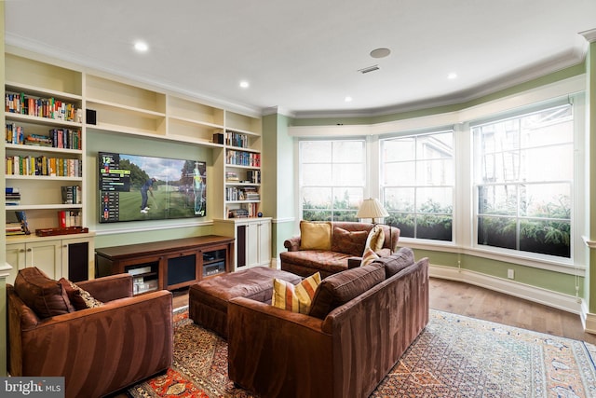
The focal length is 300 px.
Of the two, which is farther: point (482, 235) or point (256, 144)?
point (256, 144)

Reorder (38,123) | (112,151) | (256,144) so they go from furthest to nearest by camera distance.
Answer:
(256,144)
(112,151)
(38,123)

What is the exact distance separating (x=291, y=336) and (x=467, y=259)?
150 inches

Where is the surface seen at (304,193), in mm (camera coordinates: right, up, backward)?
(131, 104, -5660)

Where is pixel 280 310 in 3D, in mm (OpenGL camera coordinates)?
(-103, -666, -1806)

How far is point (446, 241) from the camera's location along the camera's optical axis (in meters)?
4.74

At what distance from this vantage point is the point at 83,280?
3201 millimetres

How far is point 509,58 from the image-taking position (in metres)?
3.30

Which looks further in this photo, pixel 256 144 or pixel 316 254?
pixel 256 144

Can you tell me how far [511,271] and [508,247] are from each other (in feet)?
1.04

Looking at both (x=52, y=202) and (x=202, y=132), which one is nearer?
(x=52, y=202)

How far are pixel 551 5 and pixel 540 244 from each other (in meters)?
2.65

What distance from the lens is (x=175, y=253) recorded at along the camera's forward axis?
388cm

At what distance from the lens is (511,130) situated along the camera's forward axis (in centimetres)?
398

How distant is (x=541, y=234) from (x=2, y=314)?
5.19 m

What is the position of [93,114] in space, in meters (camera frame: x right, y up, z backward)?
(-2.31, 0.96, -3.43)

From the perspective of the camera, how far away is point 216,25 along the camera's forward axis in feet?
8.73

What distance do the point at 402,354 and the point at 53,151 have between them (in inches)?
152

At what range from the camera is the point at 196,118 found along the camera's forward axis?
15.4 feet

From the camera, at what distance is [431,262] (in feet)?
15.8

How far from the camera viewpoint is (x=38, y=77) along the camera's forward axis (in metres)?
3.19

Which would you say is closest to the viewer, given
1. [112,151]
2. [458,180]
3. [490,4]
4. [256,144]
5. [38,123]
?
[490,4]

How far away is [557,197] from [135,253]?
4.93 meters
